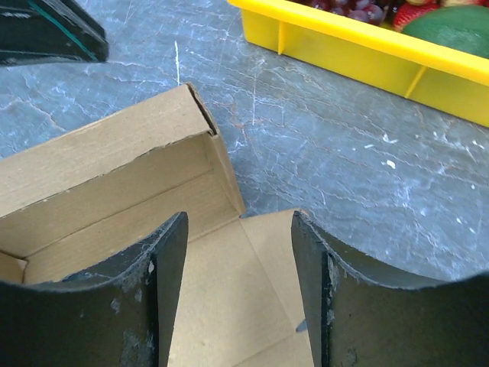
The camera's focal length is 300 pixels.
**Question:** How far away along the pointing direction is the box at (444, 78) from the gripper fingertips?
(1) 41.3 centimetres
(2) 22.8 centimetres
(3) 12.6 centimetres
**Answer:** (3) 12.6 centimetres

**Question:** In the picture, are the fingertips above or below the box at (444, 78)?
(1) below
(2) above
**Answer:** (1) below

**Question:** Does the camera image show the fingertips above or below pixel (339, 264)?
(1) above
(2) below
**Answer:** (1) above

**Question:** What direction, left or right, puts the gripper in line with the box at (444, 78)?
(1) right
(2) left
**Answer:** (1) right

